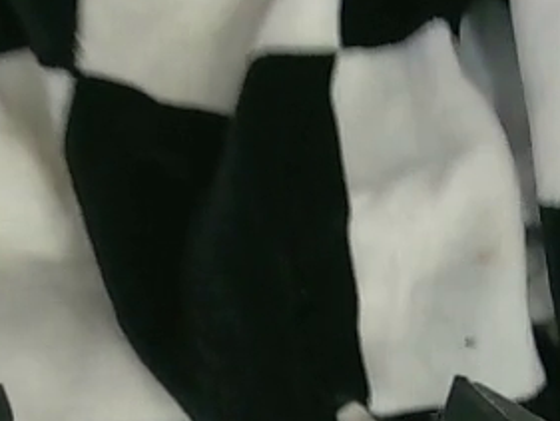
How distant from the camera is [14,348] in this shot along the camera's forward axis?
0.887 feet

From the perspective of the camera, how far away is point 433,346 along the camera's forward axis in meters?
0.323

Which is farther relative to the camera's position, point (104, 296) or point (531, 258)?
point (531, 258)

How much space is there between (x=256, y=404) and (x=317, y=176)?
3.60 inches

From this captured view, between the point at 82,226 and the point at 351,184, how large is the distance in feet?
0.347

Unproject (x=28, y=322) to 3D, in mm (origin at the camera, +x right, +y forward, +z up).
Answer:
(-91, 277, -40)

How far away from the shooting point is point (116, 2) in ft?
0.918

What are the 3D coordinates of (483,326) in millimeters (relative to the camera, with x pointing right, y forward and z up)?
(82, 316, -47)

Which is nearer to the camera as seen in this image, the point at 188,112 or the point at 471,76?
the point at 188,112

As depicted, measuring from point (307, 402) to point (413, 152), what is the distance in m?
0.108

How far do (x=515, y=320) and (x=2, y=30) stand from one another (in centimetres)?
22.0

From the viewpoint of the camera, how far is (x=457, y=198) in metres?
0.316

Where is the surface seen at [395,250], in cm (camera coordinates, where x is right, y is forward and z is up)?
(4.6, 32.0, -1.7)

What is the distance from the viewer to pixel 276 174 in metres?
0.296

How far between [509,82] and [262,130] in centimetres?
11.4

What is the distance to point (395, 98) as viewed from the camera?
32.8 centimetres

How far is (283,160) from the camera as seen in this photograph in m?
0.299

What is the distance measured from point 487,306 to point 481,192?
0.045 m

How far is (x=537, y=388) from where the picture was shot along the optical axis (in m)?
0.320

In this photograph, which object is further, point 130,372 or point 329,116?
point 329,116

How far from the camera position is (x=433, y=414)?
0.323m
